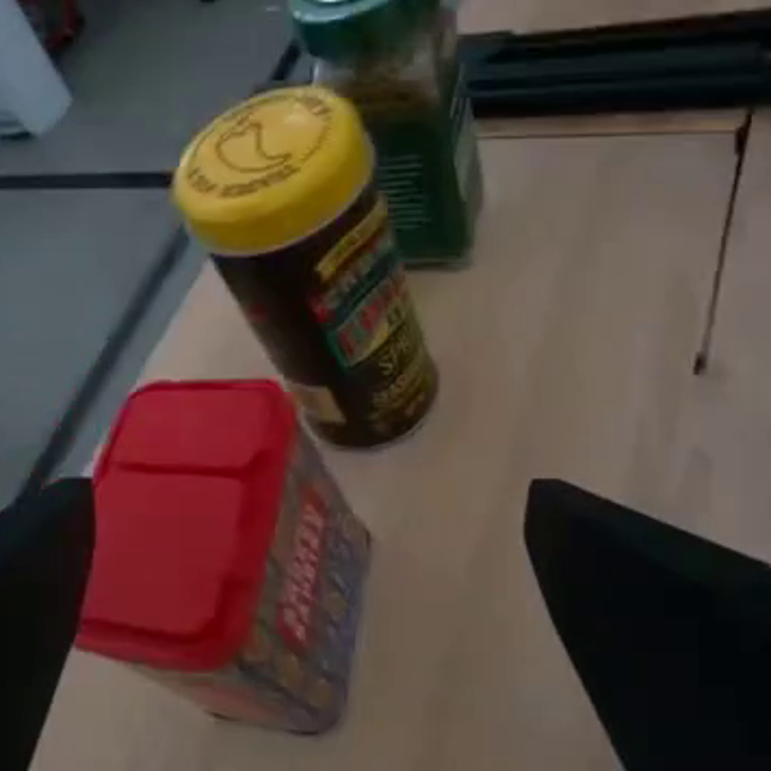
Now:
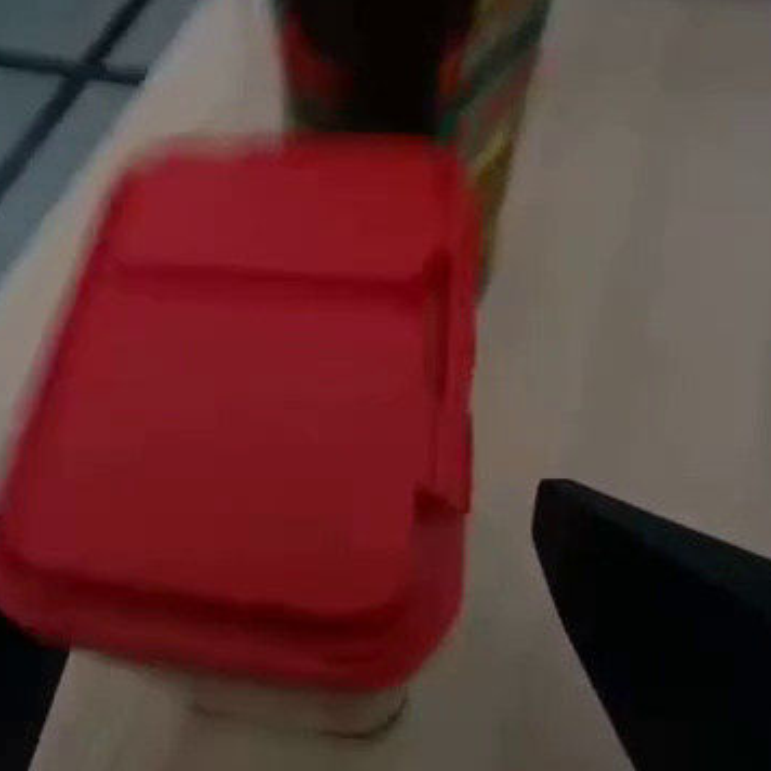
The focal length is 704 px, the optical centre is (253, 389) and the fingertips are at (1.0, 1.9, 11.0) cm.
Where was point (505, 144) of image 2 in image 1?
[404, 313]
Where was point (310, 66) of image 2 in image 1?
[252, 315]
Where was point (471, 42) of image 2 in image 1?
[327, 298]
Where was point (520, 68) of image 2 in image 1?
[390, 276]
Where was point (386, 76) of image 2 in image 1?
[291, 309]
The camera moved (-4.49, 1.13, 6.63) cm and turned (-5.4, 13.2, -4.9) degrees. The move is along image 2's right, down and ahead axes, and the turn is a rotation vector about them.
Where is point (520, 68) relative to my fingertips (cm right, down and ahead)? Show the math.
In image 1: (390, 276)
Lens distortion: small
Corrected for the turn = (390, 276) rotated by (5.4, -13.2, 4.9) degrees = (239, 215)
Shift in x = 239 − 520 = -281 px
Pixels from centre = 239 − 253 = -14 px
Depth = (focal length × move right − pixels from centre × move ahead) ÷ shift = (704 × (-4.49) − (-14) × 6.63) ÷ (-281) = (-3160.96 − (-92.82)) ÷ (-281) = -3068.14 ÷ (-281) = 10.9 cm
Right of the camera = (x − centre x) × depth ÷ focal length = (520 − 253) × 10.9 ÷ 704 = 4.1 cm
Down from the camera = (y − centre y) × depth ÷ focal length = (68 − 389) × 10.9 ÷ 704 = -5.0 cm
Offset = (right, down, depth) − fingertips = (4.1, -5.0, 10.9) − (1.0, 1.9, 11.0) = (3.1, -6.9, -0.1) cm
Between the fingers? no
